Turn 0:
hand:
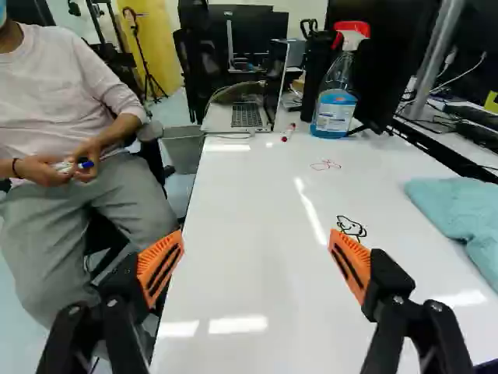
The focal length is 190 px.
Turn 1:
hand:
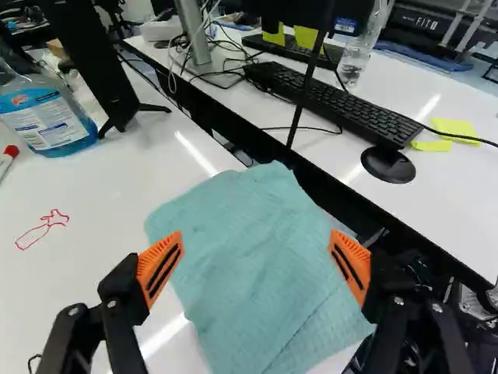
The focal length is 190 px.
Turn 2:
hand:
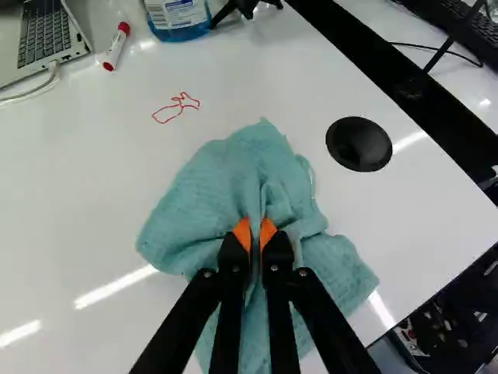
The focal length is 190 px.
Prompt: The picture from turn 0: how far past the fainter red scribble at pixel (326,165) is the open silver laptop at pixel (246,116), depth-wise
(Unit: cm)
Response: My estimate is 19.5 cm.

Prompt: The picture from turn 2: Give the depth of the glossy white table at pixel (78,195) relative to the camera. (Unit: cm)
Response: Roughly 22.8 cm from the viewpoint.

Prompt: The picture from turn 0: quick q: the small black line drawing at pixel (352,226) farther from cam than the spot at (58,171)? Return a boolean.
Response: false

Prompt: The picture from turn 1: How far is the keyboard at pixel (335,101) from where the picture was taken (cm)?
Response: Close to 39.6 cm.

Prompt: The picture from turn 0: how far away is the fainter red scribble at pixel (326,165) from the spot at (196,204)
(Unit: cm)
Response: Roughly 30.8 cm in a straight line.

